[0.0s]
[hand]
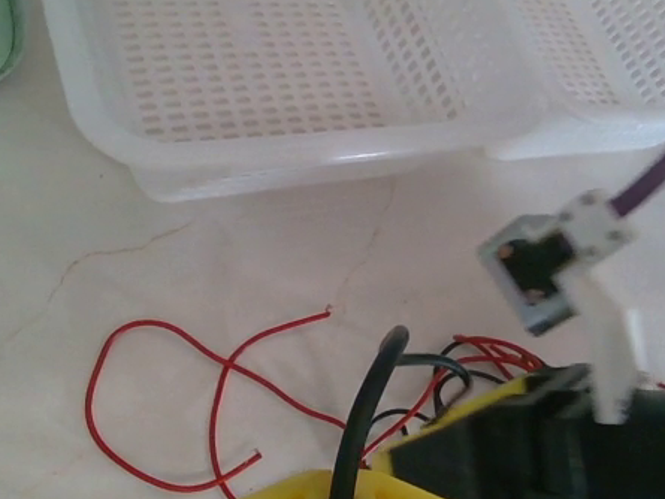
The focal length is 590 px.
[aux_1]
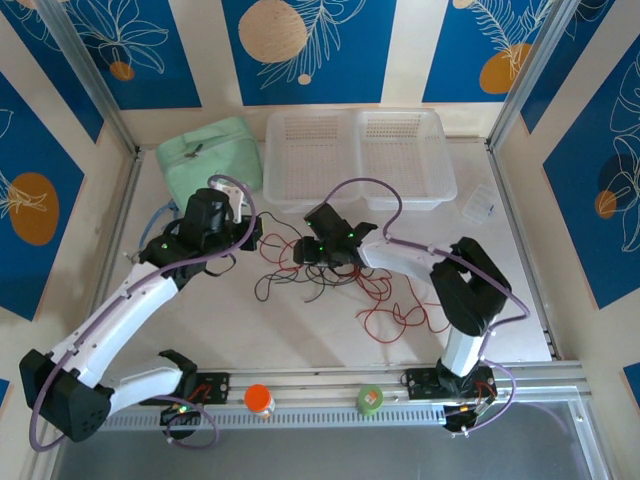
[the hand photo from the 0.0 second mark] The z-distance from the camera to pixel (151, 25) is four hundred millimetres.
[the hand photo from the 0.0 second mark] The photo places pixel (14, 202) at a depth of three hundred twenty-six millimetres.
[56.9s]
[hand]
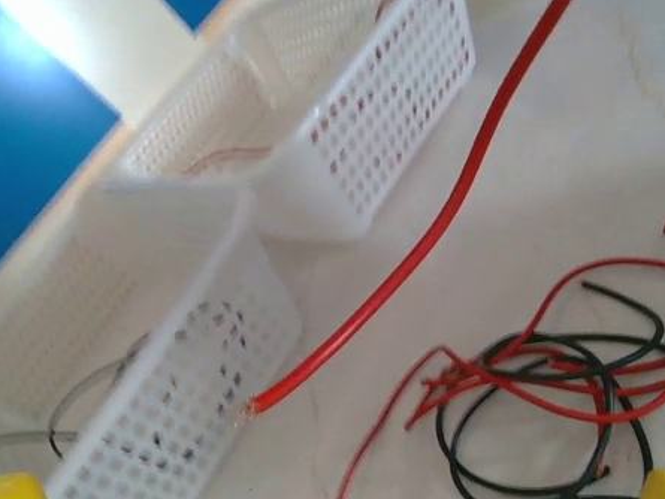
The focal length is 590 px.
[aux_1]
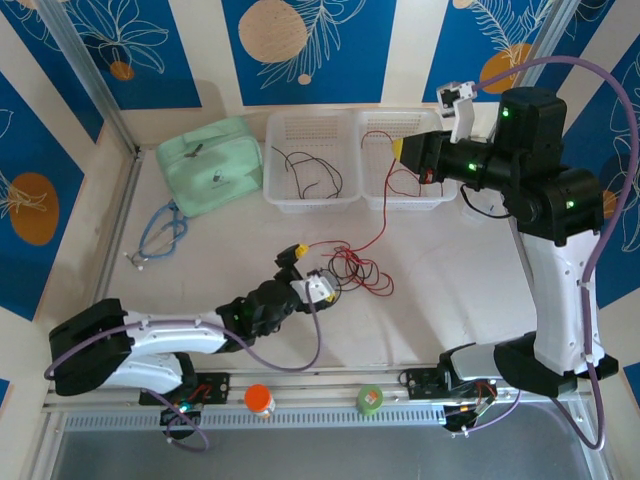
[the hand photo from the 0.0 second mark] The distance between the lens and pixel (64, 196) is three hundred thirty-seven millimetres.
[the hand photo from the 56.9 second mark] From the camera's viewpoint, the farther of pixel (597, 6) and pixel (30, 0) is pixel (30, 0).
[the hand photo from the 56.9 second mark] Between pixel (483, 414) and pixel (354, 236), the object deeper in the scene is pixel (354, 236).
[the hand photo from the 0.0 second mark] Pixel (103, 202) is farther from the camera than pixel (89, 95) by ninety-two millimetres.
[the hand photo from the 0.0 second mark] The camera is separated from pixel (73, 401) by two hundred ninety-two millimetres.
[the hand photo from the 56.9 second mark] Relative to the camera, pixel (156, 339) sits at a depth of two hundred ninety-three millimetres.
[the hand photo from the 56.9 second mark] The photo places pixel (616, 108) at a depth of three hundred forty-seven millimetres.
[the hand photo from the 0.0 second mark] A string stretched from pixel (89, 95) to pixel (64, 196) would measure one hundred six millimetres.
